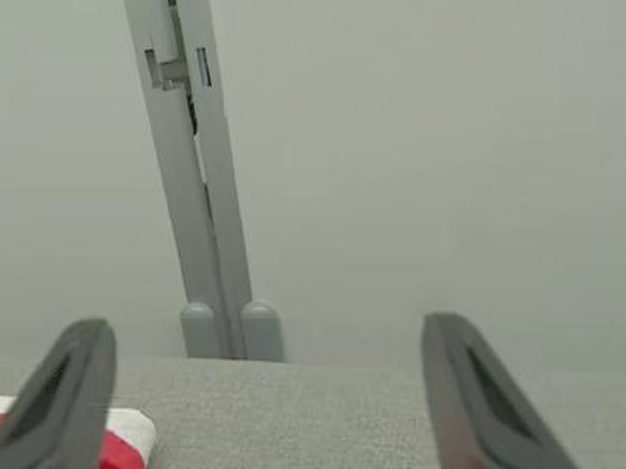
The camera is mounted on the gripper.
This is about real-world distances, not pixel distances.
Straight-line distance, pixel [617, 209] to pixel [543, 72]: 13.8 cm.
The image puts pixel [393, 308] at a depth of 77.9 cm.
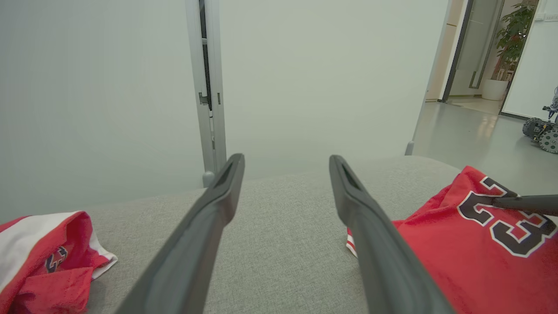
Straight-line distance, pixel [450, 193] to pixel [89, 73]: 78.7 cm.
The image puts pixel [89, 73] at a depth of 51.4 cm.
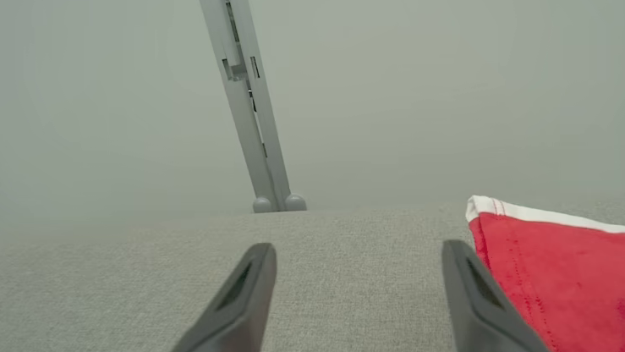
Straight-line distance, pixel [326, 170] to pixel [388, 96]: 18.1 cm.
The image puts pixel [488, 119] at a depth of 71.1 cm.
